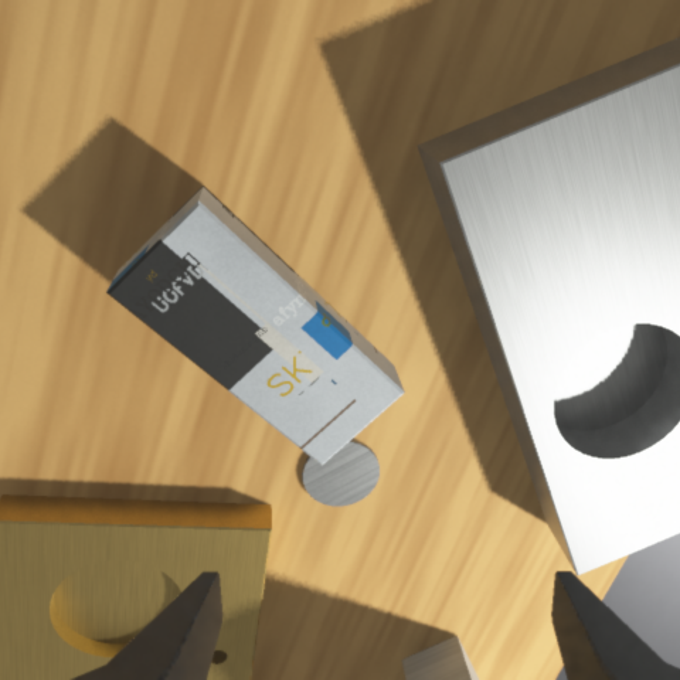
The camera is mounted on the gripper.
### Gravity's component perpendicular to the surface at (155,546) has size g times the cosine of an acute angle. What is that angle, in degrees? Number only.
0

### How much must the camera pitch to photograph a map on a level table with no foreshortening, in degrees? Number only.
25

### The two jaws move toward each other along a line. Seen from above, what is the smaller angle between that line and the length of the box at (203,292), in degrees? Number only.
48

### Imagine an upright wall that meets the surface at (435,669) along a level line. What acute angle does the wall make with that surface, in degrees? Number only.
0

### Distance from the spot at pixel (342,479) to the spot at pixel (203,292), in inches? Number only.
3

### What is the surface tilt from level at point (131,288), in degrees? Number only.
0

